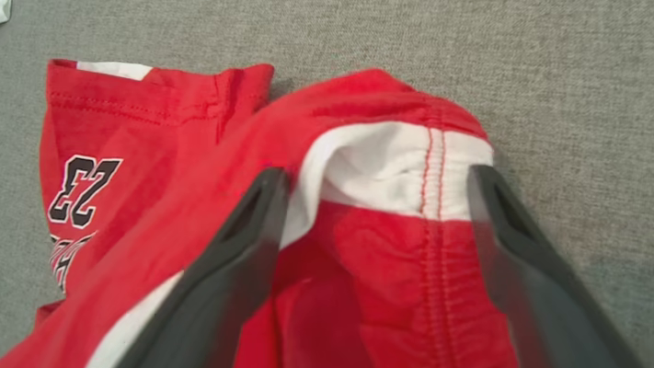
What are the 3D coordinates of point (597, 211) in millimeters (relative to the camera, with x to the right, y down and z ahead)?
(78, 8, 125)

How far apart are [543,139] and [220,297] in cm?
10.7

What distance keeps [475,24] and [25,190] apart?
0.25 m

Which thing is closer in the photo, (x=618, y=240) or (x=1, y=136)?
(x=618, y=240)

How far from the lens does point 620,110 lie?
12.6 centimetres

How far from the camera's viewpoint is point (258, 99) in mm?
178

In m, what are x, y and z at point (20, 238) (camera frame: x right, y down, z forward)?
(-0.166, 0.029, 0.259)

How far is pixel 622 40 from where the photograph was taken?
0.13 m

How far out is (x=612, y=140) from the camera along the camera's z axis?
4.95 inches

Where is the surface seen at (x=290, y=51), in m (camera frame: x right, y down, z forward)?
(-0.015, -0.056, 0.187)

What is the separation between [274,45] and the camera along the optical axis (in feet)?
0.63

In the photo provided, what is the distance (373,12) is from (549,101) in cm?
7.5

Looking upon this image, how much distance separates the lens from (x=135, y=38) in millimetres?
238

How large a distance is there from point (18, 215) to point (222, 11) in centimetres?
16.5

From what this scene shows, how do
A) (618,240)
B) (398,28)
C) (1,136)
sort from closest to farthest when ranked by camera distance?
(618,240) → (398,28) → (1,136)

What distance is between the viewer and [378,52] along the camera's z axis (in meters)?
0.17

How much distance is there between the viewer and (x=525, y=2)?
5.65 inches

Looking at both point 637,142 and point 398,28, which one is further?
point 398,28

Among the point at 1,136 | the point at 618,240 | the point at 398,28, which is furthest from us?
the point at 1,136

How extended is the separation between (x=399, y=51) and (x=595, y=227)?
8.7 centimetres

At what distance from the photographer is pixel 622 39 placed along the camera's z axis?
0.420 ft
